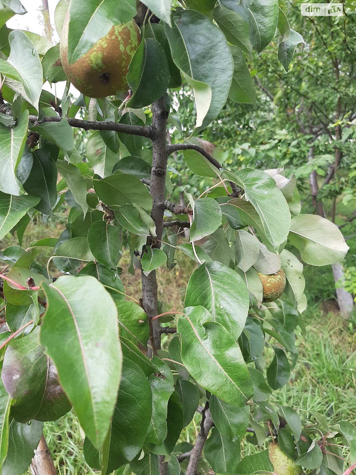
Along its longest axis, how long is the green leaf seen at (x=84, y=349)?

9.6cm

Give your best guess for how wide the green leaf seen at (x=84, y=349) is.

3.9cm

What's the actual width across the pear with brown spot seen at (x=102, y=61)?

6.9cm

